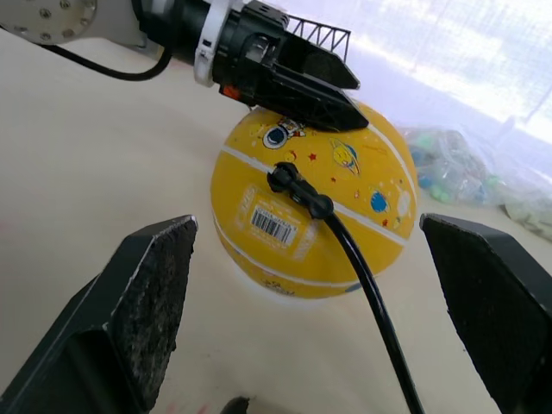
pixel <518, 198> distance to camera:
53.0 cm
pixel <398, 139> distance from viewpoint:
24.8 cm
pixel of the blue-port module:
Not in view
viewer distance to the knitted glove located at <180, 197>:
Not in the image
the yellow ball located at <297, 233> camera range:
22.2 cm
